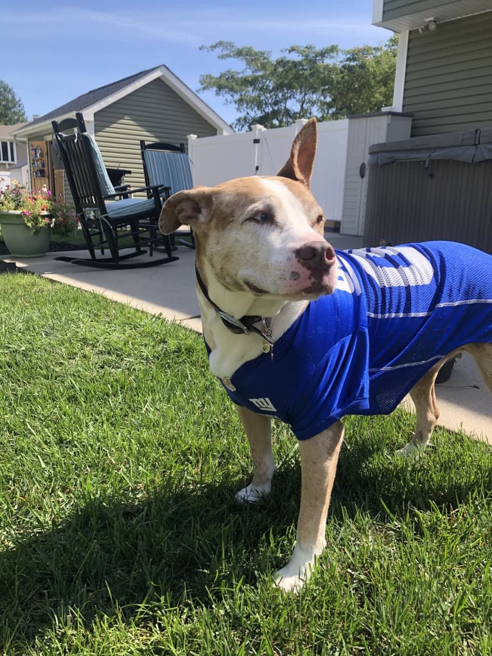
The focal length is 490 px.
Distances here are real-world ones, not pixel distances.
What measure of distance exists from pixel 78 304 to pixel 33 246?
11.8ft

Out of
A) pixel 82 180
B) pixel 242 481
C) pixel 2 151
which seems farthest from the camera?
pixel 2 151

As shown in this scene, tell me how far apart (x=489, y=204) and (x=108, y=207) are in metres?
4.58

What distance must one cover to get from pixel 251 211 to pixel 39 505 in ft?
4.58

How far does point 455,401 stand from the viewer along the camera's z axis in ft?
9.05

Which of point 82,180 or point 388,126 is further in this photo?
point 388,126

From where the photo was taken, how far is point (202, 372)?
120 inches

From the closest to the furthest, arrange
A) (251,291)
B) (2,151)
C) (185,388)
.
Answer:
(251,291), (185,388), (2,151)

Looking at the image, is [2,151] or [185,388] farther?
[2,151]

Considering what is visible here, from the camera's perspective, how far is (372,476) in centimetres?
210

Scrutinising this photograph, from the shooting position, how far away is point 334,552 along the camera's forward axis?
5.46 feet

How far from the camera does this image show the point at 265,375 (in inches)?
59.9

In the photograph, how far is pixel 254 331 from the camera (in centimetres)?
155

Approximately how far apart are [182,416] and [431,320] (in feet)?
4.34

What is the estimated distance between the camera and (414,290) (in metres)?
1.74

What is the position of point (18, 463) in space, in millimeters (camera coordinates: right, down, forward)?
(-990, 589, 2145)

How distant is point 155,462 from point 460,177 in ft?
11.4

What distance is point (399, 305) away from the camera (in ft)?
5.65

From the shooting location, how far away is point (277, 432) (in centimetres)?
248

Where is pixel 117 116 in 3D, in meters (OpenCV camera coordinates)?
(-4.44, -7.32, 17.09)

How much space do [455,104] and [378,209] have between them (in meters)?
5.17

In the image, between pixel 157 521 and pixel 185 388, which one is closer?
pixel 157 521

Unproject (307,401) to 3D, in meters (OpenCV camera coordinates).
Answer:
(0.19, 0.23, 1.51)
